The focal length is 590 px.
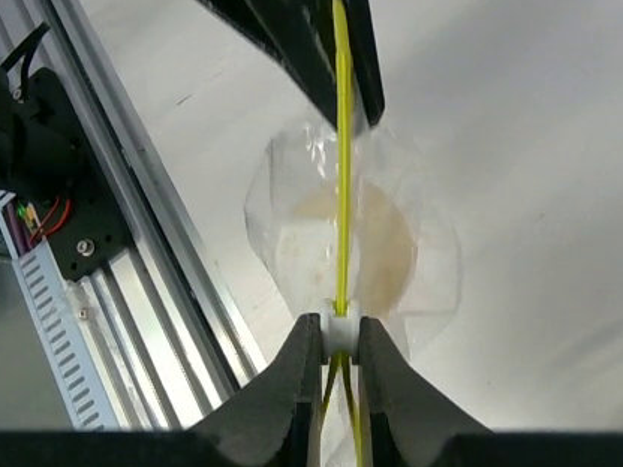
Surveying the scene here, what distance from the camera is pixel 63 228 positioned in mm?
506

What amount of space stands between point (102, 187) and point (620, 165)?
392mm

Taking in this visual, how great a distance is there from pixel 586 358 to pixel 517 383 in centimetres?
4.3

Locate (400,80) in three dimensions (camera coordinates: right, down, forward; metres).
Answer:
(0.064, -0.110, 0.420)

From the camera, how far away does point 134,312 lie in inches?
18.59

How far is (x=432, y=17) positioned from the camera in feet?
1.377

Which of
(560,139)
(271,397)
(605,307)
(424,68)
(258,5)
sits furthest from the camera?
(424,68)

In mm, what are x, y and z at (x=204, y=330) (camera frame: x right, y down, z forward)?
(-81, 73, 448)

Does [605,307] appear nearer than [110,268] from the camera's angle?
Yes

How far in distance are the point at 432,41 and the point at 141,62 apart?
25.3 cm

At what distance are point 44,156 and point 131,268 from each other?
11.0 cm

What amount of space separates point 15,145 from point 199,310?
18.1cm

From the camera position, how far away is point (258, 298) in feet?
1.413

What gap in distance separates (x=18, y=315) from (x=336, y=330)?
0.467m

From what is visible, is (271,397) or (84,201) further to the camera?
(84,201)

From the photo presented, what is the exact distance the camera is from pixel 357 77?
0.485ft

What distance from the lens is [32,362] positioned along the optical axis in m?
0.501

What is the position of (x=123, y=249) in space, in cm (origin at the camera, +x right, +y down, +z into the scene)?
(-15.2, 1.3, 48.4)

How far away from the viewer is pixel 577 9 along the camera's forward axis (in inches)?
14.97

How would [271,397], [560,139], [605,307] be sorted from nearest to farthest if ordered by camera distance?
[271,397] < [605,307] < [560,139]

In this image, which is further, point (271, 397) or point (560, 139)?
point (560, 139)

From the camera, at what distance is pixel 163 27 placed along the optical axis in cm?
51.6

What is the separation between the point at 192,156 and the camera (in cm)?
47.8
